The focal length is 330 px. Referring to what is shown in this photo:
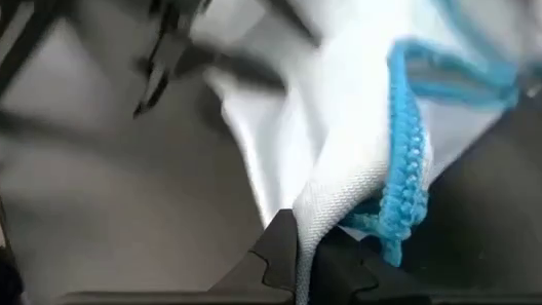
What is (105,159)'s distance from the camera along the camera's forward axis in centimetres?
33.0

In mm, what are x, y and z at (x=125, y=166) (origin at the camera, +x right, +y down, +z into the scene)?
(-140, 14, 316)

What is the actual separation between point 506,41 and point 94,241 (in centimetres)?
36.8

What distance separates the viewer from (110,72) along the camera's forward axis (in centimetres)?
33.8

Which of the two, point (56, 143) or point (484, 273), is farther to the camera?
point (56, 143)

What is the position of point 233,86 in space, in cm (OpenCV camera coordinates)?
(-3.0, -5.2, 26.4)

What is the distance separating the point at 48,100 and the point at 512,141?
44.4 cm

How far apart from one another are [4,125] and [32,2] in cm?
16.1

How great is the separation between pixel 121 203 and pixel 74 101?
0.137 metres

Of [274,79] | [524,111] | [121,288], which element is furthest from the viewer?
[121,288]

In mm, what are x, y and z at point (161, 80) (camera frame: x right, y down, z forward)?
(-82, -54, 250)

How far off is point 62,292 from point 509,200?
15.90 inches

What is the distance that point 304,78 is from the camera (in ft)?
0.789

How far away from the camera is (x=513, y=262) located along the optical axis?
173 millimetres

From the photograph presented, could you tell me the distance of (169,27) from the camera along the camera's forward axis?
0.215 meters

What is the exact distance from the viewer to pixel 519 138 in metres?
0.178

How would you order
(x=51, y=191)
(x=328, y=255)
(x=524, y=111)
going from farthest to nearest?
(x=51, y=191) → (x=524, y=111) → (x=328, y=255)

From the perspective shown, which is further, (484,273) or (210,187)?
(210,187)

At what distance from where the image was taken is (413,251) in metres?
0.196

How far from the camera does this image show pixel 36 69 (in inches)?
15.75

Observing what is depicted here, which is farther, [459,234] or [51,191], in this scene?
[51,191]

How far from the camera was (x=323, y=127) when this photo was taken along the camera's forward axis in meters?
0.227

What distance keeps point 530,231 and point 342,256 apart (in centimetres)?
15.6
